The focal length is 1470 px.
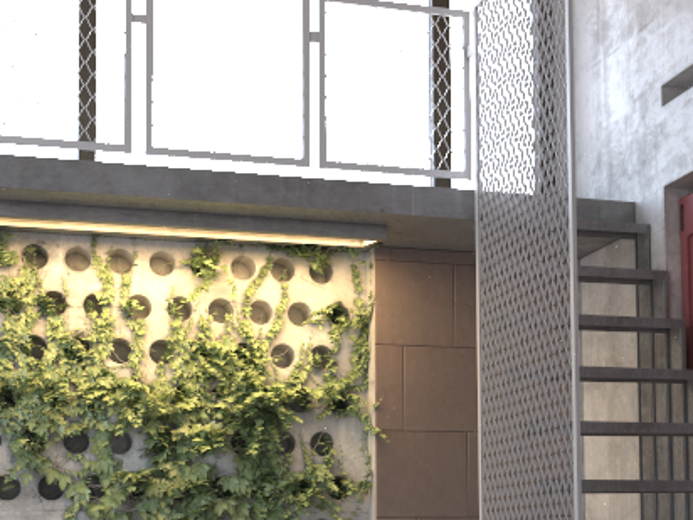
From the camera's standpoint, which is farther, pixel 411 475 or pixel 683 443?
pixel 411 475

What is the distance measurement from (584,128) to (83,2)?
2999 mm

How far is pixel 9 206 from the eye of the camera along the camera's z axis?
7.76 meters

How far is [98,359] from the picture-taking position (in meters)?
8.39

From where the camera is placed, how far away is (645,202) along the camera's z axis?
8.18 meters

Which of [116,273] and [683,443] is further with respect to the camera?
[116,273]

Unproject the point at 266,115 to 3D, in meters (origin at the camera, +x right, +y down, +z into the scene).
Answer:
(-0.45, -0.83, 8.96)

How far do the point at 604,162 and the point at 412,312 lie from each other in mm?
1446

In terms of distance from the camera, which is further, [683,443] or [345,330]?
[345,330]

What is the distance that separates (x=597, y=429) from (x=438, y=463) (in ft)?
5.79

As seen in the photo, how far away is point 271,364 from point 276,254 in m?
0.64

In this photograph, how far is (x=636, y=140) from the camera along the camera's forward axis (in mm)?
8337

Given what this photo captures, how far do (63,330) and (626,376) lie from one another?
3.16 m

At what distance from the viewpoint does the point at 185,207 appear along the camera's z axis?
25.8 feet

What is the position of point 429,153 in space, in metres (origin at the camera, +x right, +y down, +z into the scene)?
(0.52, -0.64, 9.16)

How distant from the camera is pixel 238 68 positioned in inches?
353

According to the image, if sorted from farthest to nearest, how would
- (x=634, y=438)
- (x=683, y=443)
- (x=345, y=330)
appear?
1. (x=345, y=330)
2. (x=634, y=438)
3. (x=683, y=443)

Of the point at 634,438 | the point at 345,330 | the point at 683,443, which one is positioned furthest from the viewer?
the point at 345,330

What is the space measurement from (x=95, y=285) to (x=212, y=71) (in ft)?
4.75

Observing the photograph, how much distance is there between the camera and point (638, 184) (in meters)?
8.28

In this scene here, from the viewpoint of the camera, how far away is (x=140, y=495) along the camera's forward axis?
335 inches

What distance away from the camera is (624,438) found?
824cm

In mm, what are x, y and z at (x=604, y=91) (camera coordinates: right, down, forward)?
(1537, -998, 8835)
